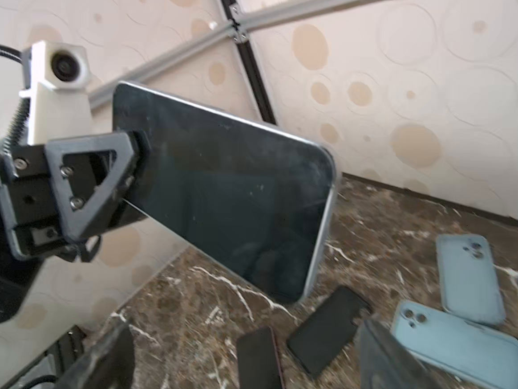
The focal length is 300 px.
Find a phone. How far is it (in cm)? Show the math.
Pixel: (318, 340)
Endpoints: (298, 362), (359, 295)
Span in pixels = √((359 − 298)² + (362 − 295)²) = 91 px
True span ≈ 14.7 cm
Distance from the camera = focal length × true span ÷ span in pixels = 300 × 14.7 ÷ 91 = 48.5 cm
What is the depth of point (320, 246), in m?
0.117
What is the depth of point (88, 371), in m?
0.071
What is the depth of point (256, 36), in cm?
81.8
